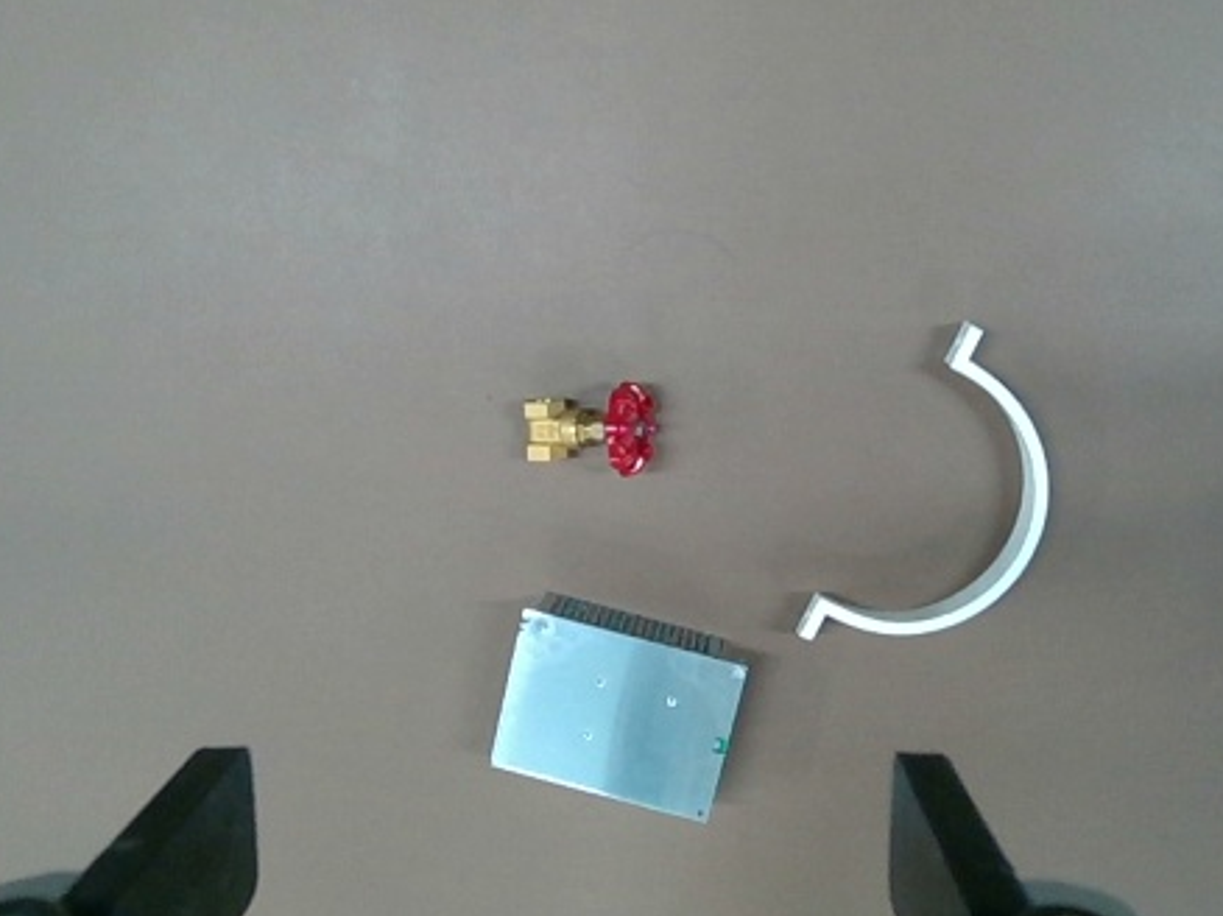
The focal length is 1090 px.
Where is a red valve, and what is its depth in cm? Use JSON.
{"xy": [635, 425], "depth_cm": 58.9}
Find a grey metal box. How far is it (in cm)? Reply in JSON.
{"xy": [621, 699], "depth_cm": 61.1}
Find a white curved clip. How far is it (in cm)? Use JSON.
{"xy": [981, 593], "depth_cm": 60.0}
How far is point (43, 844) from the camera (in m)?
0.701
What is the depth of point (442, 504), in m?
0.646
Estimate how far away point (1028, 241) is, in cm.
59.3
